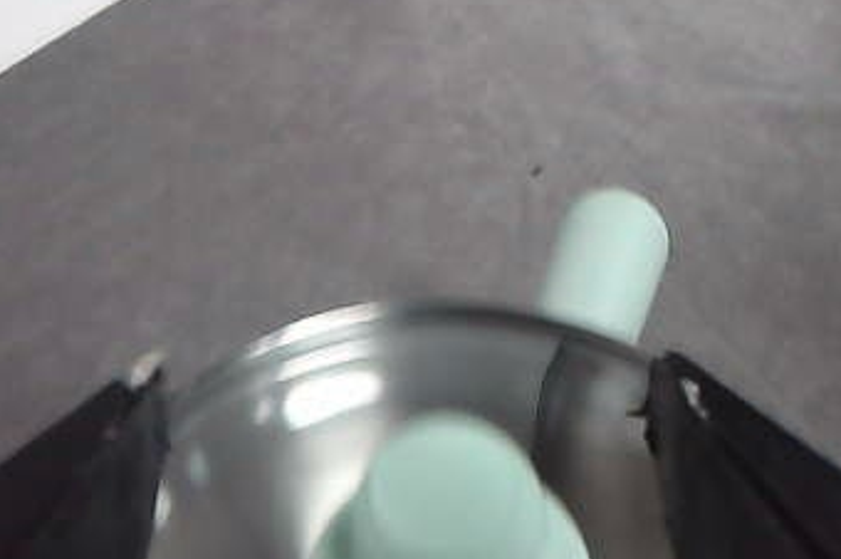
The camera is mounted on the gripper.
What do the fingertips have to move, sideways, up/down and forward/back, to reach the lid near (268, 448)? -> 1.3 inches to the left, 3.6 inches down and 4.4 inches forward.
